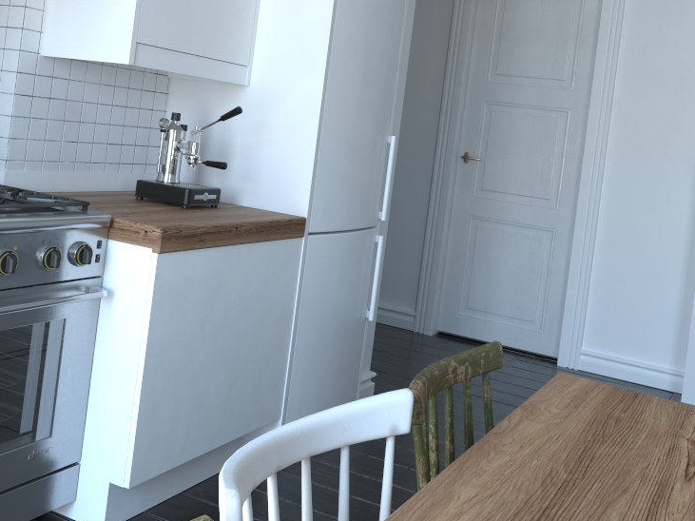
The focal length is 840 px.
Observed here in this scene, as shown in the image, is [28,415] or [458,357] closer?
[458,357]

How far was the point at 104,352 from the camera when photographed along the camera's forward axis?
8.21 ft

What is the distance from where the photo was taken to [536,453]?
146 cm

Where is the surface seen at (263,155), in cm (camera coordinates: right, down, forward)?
(-31, -39, 313)

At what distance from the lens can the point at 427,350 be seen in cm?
495

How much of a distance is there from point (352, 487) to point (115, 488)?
831 millimetres

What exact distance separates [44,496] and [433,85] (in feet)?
11.5

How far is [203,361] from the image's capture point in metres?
2.69

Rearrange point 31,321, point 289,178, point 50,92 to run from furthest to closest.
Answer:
point 289,178 → point 50,92 → point 31,321

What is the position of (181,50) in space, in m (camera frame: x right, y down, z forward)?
(-0.56, -0.70, 2.76)

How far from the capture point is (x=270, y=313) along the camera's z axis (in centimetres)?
298

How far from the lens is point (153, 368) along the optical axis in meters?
2.48

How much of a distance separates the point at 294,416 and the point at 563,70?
2.75 m

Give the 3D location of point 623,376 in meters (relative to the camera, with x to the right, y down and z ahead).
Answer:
(1.55, 0.64, 4.77)

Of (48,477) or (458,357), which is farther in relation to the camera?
(48,477)

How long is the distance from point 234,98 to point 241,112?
345 millimetres

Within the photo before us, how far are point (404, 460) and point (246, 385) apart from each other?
0.74 m

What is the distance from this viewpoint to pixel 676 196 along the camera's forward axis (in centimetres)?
456

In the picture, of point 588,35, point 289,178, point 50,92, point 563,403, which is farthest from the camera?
point 588,35

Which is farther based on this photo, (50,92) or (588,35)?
(588,35)

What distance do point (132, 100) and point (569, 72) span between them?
2756 millimetres

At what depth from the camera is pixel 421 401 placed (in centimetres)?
140

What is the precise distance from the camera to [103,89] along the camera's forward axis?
3.01 m
